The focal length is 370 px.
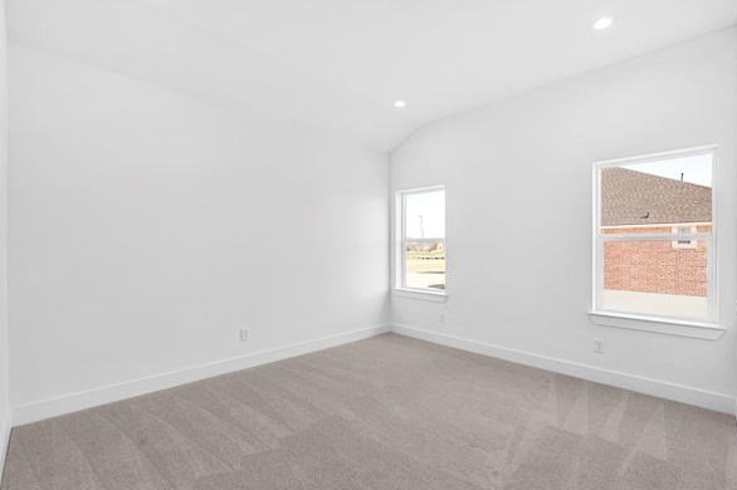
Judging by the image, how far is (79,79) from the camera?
294cm

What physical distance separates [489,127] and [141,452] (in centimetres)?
417

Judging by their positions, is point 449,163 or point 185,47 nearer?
point 185,47

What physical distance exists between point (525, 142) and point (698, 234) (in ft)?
5.52

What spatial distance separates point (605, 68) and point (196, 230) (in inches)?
158

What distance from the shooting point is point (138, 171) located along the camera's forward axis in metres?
3.22

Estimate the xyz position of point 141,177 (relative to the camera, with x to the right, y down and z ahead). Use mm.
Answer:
(-1930, -574, 3231)

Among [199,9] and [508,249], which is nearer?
[199,9]

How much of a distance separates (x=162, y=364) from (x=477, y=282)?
3259 mm

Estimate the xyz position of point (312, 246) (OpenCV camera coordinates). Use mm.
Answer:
(-662, 24, 4459)

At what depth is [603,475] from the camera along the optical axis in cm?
195

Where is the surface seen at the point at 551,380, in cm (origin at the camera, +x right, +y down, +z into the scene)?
(169, 124, 333)

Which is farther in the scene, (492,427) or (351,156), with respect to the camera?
(351,156)

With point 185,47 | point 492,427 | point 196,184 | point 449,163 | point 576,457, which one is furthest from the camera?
point 449,163

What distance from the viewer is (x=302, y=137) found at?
172 inches

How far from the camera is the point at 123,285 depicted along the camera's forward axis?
10.3ft

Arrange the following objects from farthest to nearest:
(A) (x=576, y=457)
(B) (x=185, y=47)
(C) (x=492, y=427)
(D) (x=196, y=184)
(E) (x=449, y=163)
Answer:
(E) (x=449, y=163), (D) (x=196, y=184), (B) (x=185, y=47), (C) (x=492, y=427), (A) (x=576, y=457)

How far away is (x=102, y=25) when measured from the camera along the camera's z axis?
268cm

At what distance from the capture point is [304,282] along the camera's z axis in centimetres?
439

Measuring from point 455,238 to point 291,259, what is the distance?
77.5 inches

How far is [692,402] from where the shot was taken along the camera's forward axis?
2.74 m

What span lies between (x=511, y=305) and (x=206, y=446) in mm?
3035

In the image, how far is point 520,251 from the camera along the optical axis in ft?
12.5
